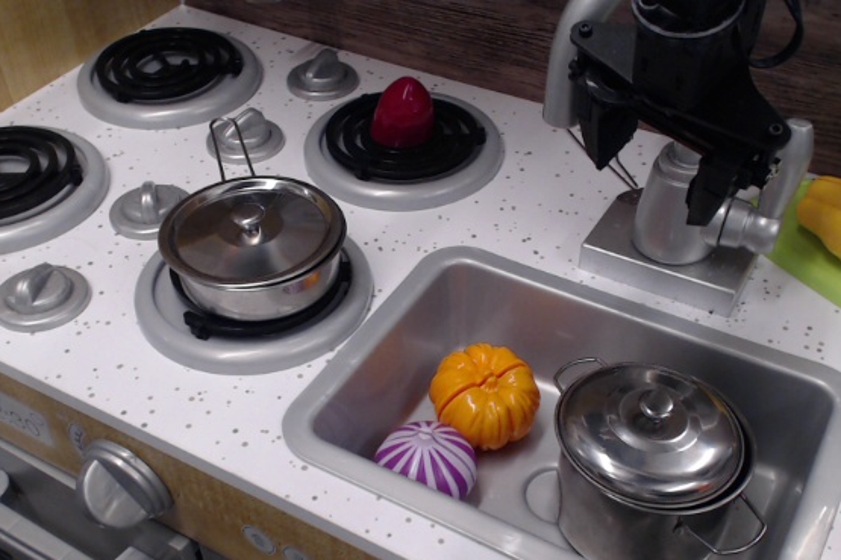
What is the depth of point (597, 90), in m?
0.40
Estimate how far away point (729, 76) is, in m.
0.37
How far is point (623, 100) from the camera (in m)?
0.40
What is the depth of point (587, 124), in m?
0.42
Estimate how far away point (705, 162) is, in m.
0.38
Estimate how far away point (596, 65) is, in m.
0.40
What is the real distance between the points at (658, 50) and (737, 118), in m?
0.04
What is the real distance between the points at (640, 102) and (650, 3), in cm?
6.4
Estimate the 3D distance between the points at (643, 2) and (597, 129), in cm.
8.3
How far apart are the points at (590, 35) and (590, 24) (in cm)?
0.6
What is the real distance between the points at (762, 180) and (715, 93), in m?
0.04
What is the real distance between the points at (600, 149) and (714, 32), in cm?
10.3
